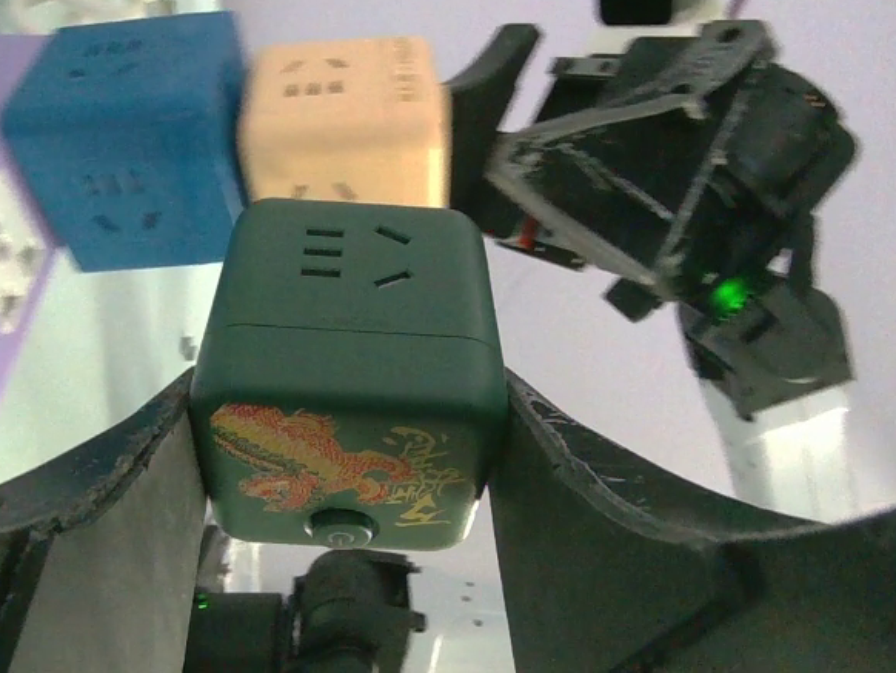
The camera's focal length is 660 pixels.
> Tallying items from right to left across the image, does the beige plug cube at pixel [342, 133] get tallied before the dark blue cube at pixel [120, 114]?
Yes.
> Asked which side of the dark blue cube at pixel [120, 114] the beige plug cube at pixel [342, 133] is on, which answer would be a lie, right or left?
Left.
